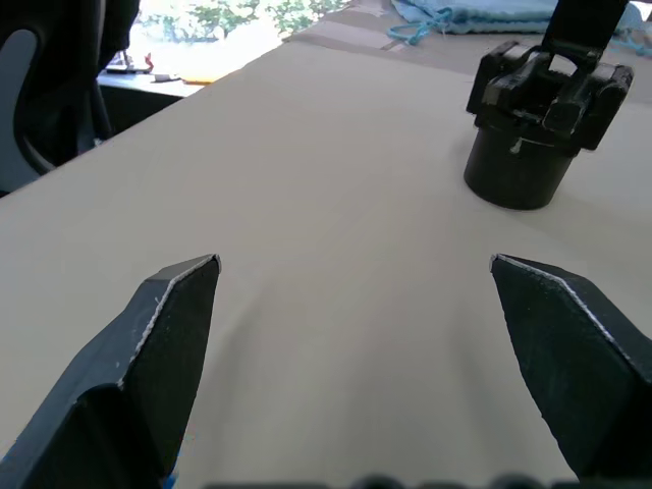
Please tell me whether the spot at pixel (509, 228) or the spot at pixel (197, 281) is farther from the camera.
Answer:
The spot at pixel (509, 228) lies farther out.
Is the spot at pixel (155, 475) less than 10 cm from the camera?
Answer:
yes
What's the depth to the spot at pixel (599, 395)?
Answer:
About 6.4 cm.
